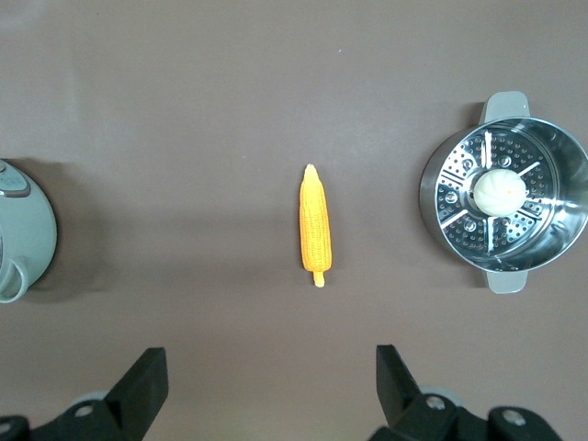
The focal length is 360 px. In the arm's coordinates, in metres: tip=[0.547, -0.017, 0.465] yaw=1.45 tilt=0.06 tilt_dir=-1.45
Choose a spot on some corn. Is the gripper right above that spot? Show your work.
Corn: pixel (315, 233)
Spot straight below the gripper: (301, 224)
Offset right in the picture ≈ 0.023 m
Offset up in the picture ≈ -0.015 m
Picture right, in the arm's axes = (cos(yaw), sin(yaw)) = (cos(1.45), sin(1.45)) = (0.121, 0.993)
Picture up, in the arm's axes = (-sin(yaw), cos(yaw)) = (-0.993, 0.121)
Move = offset right * picture right + offset up * picture up = 0.023 * (0.121, 0.993) + (-0.015) * (-0.993, 0.121) = (0.018, 0.021) m
Goal = tip + move = (0.547, -0.017) + (0.018, 0.021) = (0.565, 0.004) m
Length of the move = sqrt(0.018^2 + 0.021^2) = 0.028 m
Lined up (within 0.02 m)? 0.028 >= 0.02, so no
